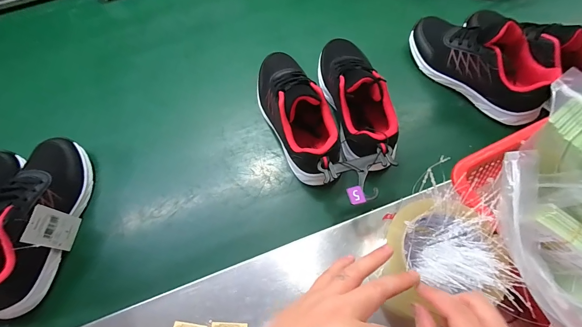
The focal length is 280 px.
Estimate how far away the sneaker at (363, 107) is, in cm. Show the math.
Edge pixels: (333, 39), (371, 157)
True size parallel to the image plane ≈ 19.9 cm
Size in the image = √((371 - 333)² + (157 - 39)²) = 124 px
Depth = focal length · true size / size in the image = 280 · 19.9 / 124 = 44.9 cm
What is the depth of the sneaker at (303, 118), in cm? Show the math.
Edge pixels: (267, 55), (332, 180)
True size parallel to the image plane ≈ 23.0 cm
Size in the image = √((332 - 267)² + (180 - 55)²) = 141 px
Depth = focal length · true size / size in the image = 280 · 23.0 / 141 = 45.7 cm
